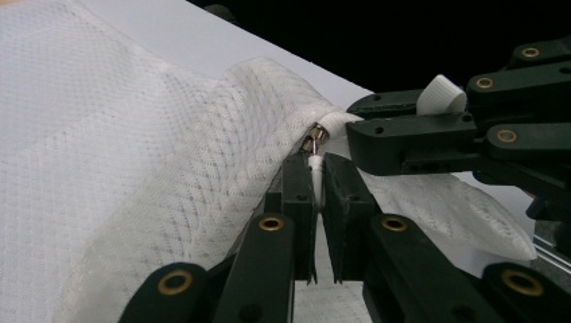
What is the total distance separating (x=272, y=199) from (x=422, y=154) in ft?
0.205

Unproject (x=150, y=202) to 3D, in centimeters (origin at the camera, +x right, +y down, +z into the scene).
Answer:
(-7.8, 2.3, 16.7)

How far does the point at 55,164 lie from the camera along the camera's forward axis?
0.186 metres

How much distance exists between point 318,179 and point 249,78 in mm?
84

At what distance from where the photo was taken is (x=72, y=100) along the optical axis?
0.224 m

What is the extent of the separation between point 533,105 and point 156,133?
0.214 meters

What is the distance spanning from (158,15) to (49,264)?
281 mm

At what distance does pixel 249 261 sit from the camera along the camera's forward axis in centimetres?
5.7

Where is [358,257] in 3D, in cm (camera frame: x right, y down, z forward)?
(1.8, 2.4, 7.3)

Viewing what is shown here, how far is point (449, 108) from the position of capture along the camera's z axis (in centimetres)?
10.9

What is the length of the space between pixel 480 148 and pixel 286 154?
69mm

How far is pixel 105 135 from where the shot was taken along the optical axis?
207 mm

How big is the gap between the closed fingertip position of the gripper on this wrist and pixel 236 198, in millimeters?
31

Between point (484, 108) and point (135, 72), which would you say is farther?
point (135, 72)

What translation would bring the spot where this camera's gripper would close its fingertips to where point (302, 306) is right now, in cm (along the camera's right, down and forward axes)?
(-0.1, 6.7, 3.6)

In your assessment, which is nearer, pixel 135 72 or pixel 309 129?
pixel 309 129

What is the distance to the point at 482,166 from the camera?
0.338ft

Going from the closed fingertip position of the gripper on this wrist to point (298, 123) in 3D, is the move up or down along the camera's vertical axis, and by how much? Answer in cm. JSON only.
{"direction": "up", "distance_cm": 2.1}

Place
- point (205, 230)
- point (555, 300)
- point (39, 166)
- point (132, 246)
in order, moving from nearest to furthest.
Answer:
point (555, 300), point (205, 230), point (132, 246), point (39, 166)

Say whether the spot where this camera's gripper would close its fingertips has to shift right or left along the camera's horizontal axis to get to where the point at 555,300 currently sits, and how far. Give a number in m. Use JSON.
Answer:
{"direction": "right", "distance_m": 0.037}

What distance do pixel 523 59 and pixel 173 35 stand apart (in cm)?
29.6

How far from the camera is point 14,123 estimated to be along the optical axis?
0.203 metres

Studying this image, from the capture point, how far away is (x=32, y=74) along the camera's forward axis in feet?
0.775

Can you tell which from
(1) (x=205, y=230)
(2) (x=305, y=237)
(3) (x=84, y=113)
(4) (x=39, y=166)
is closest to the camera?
(2) (x=305, y=237)

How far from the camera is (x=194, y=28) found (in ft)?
1.038

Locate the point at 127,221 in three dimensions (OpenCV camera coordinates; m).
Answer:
(-0.090, 0.034, 0.164)

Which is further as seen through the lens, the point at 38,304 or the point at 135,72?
the point at 135,72
